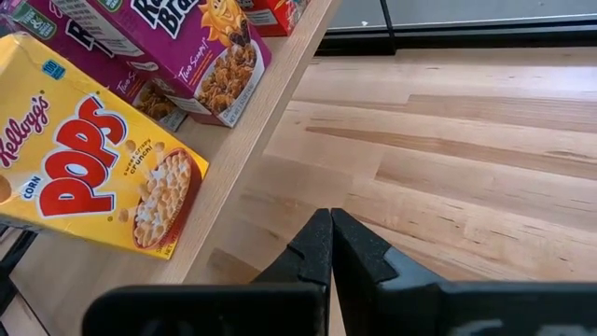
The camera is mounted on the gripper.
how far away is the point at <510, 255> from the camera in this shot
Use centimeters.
Depth: 24.4 centimeters.

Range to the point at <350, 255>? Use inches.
Roughly 3.0 inches from the viewpoint.

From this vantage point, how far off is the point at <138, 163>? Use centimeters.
About 17.3 centimeters from the camera.

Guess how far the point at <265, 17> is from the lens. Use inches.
I'd say 9.5 inches.

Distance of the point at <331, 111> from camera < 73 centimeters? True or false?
True.

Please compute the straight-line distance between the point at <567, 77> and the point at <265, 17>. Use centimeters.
About 29.0 centimeters, straight-line.

